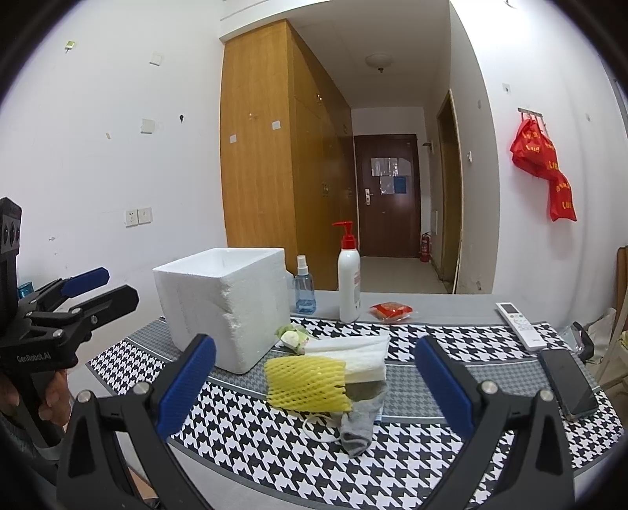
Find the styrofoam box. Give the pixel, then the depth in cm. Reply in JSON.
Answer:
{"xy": [226, 304], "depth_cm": 30.0}

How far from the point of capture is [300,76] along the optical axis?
1.464 metres

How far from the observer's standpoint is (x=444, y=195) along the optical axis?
2409mm

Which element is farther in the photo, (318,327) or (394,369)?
(318,327)

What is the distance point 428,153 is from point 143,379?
407.5 centimetres

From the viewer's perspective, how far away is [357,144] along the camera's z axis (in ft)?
11.725

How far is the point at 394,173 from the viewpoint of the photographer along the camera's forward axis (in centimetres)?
352.1

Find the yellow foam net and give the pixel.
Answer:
(305, 383)

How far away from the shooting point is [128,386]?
0.889 ft

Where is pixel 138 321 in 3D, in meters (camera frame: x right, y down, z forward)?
(-0.962, 0.298, 1.034)

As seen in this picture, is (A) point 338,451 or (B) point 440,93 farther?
(B) point 440,93

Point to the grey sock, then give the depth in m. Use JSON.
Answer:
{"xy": [359, 420], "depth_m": 0.211}

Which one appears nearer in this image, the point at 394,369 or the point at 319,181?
the point at 394,369

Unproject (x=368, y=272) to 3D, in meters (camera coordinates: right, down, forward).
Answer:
(0.737, 0.074, 3.208)

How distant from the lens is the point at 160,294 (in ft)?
1.158

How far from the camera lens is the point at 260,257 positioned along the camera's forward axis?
0.376 meters

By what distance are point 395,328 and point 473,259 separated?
152.3 centimetres

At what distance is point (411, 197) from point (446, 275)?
1520 millimetres

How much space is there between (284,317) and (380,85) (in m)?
3.368

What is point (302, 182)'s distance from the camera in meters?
1.633
